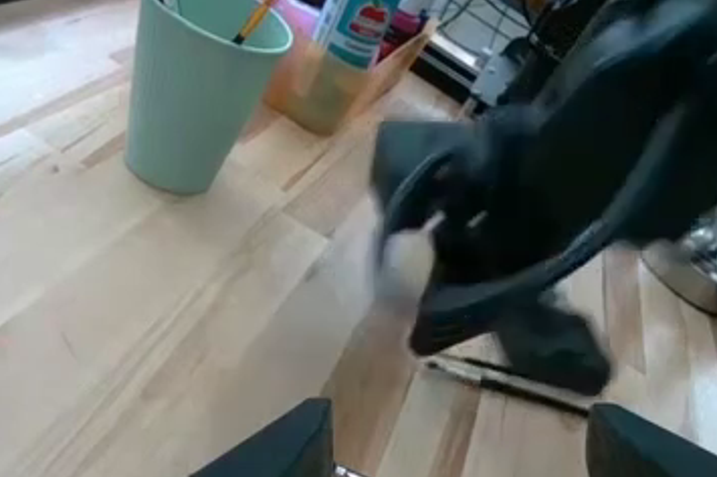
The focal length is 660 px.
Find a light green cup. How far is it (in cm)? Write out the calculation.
Location: (200, 79)
Opposite edges: (134, 75), (263, 87)
Size in the image = √((263 - 134)² + (87 - 75)²) = 130 px
Actual size ≈ 6.8 cm
Distance = focal length · actual size / size in the image = 660 · 6.8 / 130 = 34.5 cm
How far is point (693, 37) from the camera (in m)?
0.20
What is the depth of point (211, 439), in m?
0.29
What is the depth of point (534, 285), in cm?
28.0
